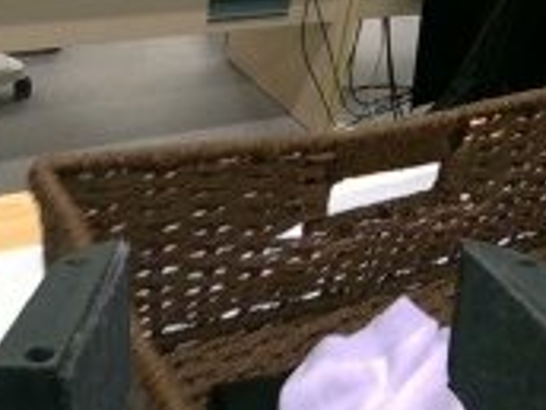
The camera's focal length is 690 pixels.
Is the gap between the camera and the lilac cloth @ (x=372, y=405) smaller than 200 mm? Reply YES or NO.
NO
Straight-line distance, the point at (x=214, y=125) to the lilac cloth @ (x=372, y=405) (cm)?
Approx. 169.6 cm
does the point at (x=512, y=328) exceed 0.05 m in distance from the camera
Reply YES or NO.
YES
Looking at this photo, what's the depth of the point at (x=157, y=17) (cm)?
Approx. 155.9 cm
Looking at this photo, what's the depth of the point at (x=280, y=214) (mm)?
Approx. 356 mm
